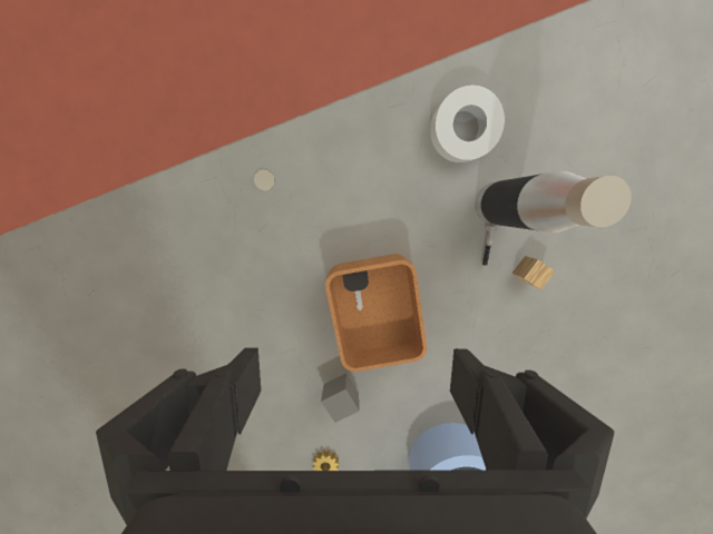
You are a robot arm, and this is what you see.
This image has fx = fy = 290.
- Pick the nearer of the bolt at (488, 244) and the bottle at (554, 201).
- The bottle
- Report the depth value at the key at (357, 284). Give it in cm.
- About 31.6 cm
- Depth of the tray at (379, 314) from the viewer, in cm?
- About 32.7 cm
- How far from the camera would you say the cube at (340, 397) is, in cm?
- About 31.7 cm
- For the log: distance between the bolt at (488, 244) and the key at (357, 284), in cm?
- About 14.6 cm
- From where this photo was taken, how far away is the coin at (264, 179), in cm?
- About 29.6 cm
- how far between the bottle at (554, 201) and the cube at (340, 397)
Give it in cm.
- About 26.8 cm
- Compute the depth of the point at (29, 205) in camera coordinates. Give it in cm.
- About 116.5 cm
